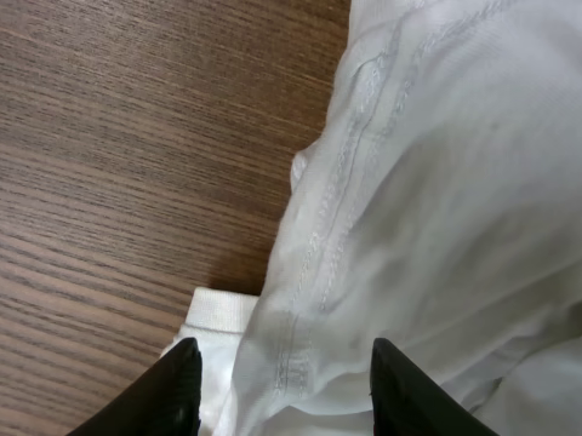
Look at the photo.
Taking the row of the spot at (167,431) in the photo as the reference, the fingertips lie above it.
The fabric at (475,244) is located 3.3 inches from the end effector's fingertips.
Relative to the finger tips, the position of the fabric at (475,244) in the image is higher.
